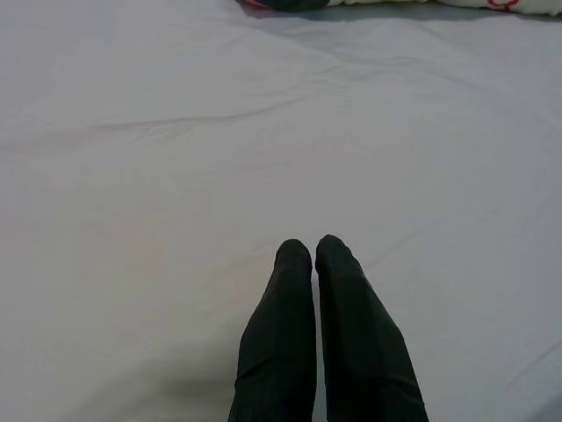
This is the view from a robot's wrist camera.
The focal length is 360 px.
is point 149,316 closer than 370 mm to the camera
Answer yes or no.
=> Yes.
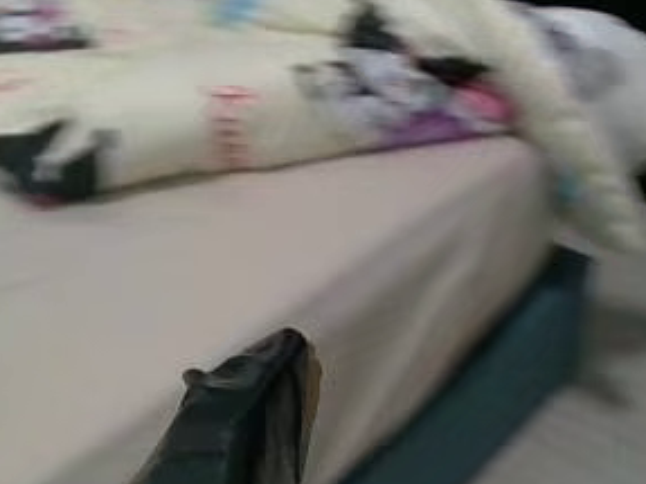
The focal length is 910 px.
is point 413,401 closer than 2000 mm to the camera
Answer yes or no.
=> Yes.
